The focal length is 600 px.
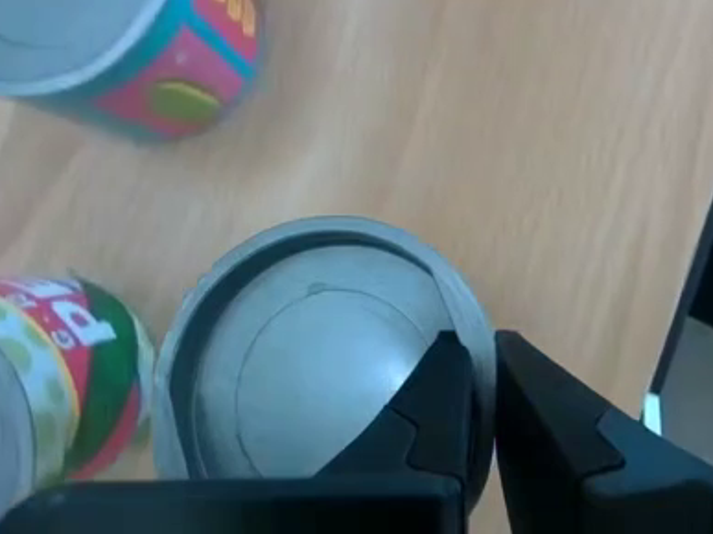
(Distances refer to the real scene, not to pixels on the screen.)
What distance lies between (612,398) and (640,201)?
5.7 cm

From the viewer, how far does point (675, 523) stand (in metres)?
0.04

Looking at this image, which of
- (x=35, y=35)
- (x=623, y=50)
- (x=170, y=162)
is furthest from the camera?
(x=170, y=162)

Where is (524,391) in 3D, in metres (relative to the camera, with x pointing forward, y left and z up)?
(0.079, -0.023, -0.017)

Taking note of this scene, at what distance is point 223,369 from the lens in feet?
0.40

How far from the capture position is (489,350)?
9.6cm

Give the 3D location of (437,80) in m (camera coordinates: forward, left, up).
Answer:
(0.168, -0.023, 0.053)

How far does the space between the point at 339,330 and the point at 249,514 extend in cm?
7.9

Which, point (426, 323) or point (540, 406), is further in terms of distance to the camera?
point (426, 323)

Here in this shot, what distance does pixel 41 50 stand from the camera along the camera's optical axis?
0.13m

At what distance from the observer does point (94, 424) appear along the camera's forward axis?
154 millimetres

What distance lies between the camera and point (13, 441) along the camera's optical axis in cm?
13.1

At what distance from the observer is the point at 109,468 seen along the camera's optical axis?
7.66 inches

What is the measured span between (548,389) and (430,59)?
117 millimetres

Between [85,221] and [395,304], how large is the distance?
4.72 inches

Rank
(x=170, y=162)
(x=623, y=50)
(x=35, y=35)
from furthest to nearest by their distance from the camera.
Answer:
1. (x=170, y=162)
2. (x=623, y=50)
3. (x=35, y=35)

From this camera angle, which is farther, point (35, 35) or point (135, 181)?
point (135, 181)

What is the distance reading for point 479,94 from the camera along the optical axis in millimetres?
166

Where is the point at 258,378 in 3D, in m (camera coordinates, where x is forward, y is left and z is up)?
(0.119, 0.018, -0.022)

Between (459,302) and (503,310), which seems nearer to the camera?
(459,302)

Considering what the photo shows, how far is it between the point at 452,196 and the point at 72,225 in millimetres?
119

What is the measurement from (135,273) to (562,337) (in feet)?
0.42

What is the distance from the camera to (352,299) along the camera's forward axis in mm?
116
